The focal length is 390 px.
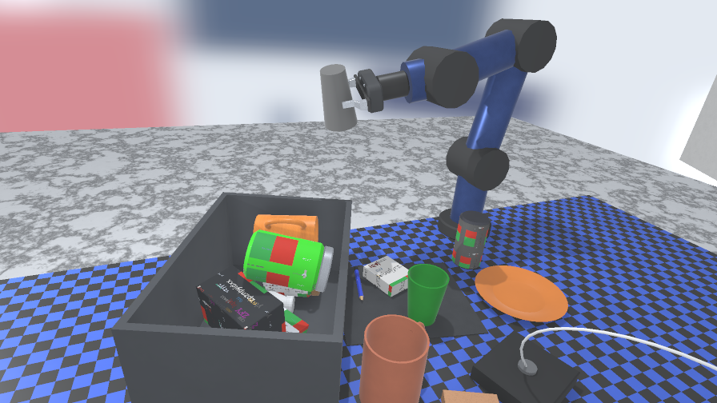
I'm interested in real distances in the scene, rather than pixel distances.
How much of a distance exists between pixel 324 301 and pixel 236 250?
225 millimetres

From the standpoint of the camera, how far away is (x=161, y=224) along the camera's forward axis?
2.555m

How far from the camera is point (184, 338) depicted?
1.442 feet

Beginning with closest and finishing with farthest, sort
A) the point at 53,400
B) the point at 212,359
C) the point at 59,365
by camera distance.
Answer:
the point at 212,359 → the point at 53,400 → the point at 59,365

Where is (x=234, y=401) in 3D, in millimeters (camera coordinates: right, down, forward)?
(-154, 249, 483)

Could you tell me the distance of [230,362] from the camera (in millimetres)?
455

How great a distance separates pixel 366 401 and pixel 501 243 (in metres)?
0.608

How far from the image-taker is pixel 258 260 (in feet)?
1.813

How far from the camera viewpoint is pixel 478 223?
0.836 meters

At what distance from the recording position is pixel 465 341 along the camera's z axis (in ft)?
2.247

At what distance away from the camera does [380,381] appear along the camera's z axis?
1.679 feet

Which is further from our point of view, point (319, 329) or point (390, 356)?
point (319, 329)

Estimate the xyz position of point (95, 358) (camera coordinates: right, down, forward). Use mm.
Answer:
(-410, 245, 604)

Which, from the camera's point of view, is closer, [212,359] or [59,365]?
[212,359]

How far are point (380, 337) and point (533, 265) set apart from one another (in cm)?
51.2

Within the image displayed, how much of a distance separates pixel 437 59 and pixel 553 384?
1.881 ft

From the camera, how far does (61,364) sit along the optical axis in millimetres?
591

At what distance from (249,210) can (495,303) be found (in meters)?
0.526

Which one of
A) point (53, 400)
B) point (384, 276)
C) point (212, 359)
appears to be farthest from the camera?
point (384, 276)

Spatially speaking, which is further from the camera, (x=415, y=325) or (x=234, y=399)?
(x=415, y=325)

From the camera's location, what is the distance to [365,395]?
546 mm

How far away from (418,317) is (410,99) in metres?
0.418

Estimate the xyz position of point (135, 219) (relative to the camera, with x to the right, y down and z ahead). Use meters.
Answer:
(-1.491, 0.120, 2.591)
